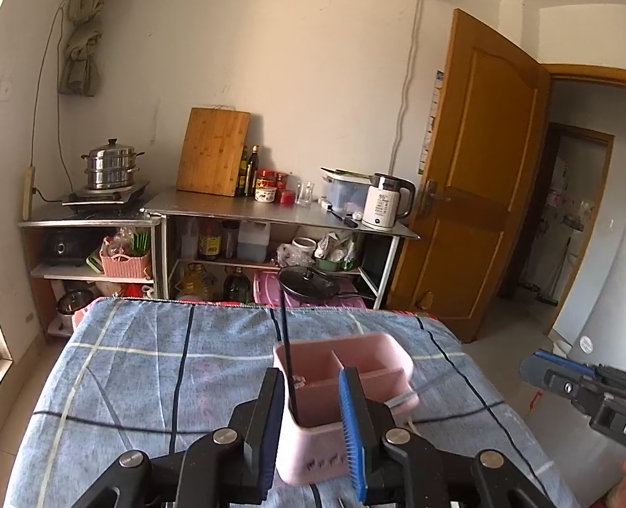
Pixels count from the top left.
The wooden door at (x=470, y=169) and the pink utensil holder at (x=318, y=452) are 5.1 feet apart.
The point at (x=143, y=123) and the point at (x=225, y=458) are 5.7 feet apart.
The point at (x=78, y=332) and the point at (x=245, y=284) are 4.1 feet apart.
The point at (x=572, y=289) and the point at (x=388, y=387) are 9.3 feet apart.
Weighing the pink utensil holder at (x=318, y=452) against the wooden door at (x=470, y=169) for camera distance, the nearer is the pink utensil holder.
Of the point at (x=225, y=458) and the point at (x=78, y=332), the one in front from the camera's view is the point at (x=225, y=458).
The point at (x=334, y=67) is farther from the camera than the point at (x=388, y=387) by 3.7 feet.
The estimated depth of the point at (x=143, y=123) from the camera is 4.5 feet.
